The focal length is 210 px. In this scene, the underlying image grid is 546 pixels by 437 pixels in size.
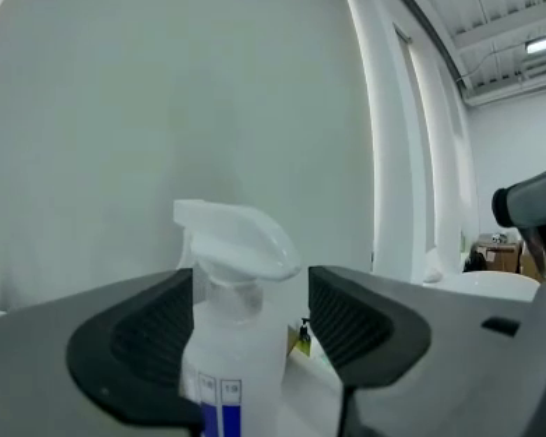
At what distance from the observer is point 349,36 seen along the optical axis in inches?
33.82

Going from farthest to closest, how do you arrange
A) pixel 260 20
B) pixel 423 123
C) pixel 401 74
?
pixel 423 123, pixel 401 74, pixel 260 20

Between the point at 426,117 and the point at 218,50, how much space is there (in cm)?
187.0

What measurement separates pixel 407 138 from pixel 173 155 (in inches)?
38.99

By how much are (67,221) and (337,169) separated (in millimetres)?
866

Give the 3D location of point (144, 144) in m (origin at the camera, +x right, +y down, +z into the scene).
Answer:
(-0.304, -0.165, 0.422)

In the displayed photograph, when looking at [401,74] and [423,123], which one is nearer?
[401,74]

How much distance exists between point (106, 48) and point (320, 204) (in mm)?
820

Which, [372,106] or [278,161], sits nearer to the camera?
[278,161]

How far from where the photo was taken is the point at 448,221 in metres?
1.525

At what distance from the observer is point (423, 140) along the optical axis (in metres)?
1.417

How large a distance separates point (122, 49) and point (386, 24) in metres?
1.374

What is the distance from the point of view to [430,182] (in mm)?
1484

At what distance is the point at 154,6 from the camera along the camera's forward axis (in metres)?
0.352

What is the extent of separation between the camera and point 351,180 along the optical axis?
86.5cm

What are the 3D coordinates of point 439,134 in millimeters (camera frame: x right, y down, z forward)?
(1445, -641, 1466)

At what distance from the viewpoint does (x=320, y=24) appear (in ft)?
2.380

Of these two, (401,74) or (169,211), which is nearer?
(169,211)

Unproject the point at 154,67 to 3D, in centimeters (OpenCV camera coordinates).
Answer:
(-30.6, -37.6, 39.8)

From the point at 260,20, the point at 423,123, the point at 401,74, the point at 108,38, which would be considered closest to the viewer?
the point at 108,38

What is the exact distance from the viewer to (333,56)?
0.776 m

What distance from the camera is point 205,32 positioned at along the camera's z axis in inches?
17.88

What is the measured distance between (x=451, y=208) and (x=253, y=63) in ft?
6.139
